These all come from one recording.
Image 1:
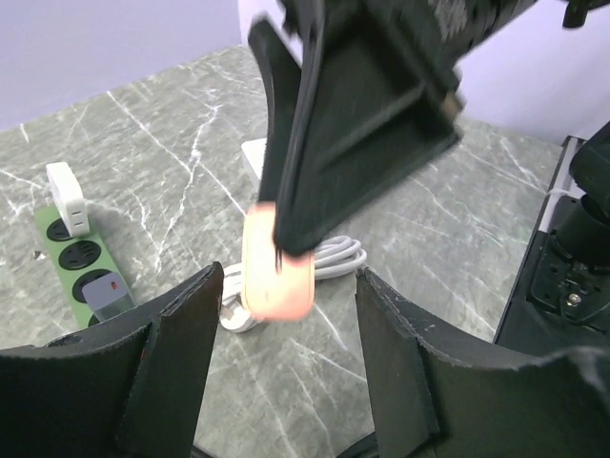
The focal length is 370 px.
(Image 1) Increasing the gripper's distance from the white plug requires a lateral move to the right.
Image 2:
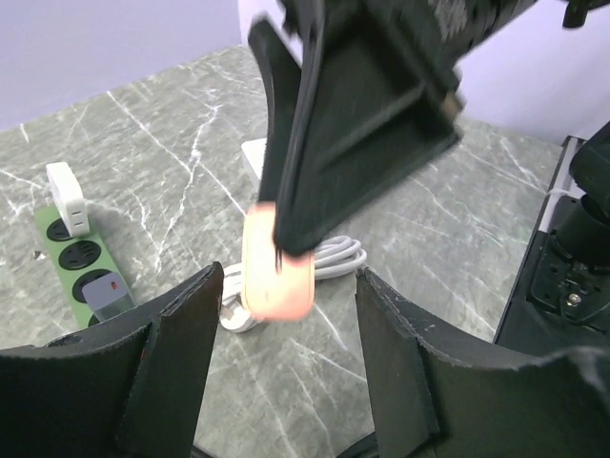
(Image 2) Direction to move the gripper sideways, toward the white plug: left.
